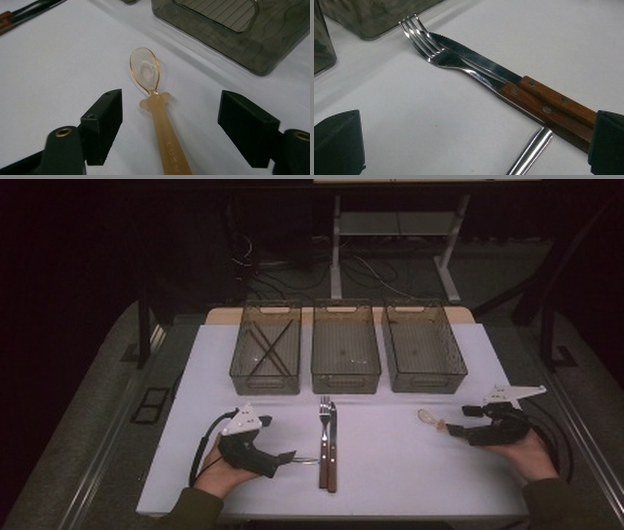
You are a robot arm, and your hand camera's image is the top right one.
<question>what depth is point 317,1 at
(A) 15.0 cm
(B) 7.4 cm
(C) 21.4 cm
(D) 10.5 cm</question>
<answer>A</answer>
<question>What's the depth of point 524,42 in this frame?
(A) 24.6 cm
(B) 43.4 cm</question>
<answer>A</answer>
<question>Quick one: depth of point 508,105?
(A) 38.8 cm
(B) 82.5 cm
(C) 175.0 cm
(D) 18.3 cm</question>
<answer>D</answer>
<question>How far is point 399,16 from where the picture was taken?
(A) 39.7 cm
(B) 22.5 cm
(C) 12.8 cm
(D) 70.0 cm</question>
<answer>B</answer>
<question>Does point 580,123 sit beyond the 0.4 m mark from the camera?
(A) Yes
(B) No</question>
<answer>B</answer>
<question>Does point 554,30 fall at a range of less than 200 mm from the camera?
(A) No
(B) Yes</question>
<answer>A</answer>
